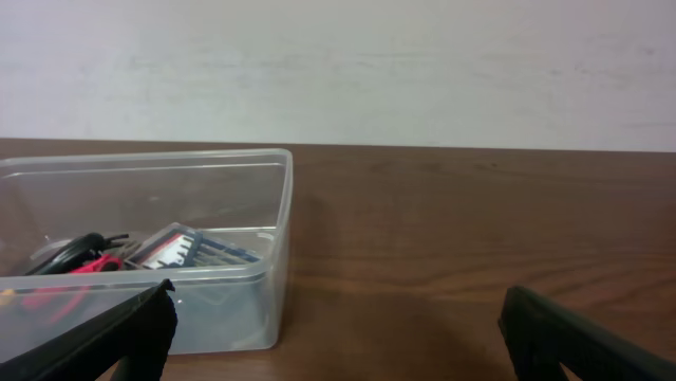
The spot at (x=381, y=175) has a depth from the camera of 51.9cm.
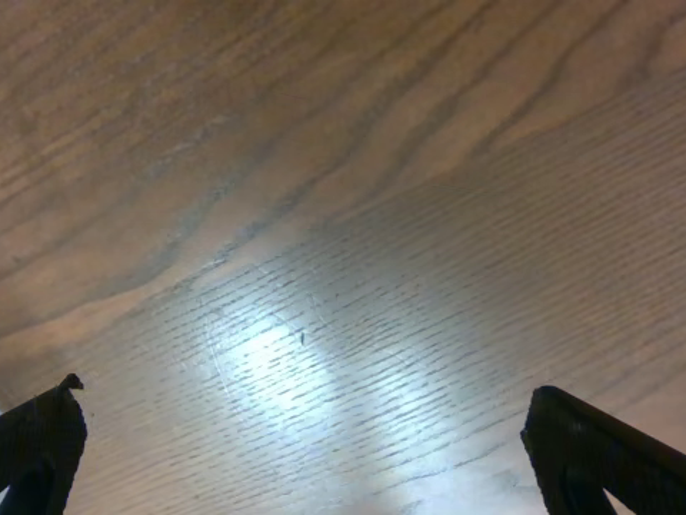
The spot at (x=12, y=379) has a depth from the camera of 23.6cm.
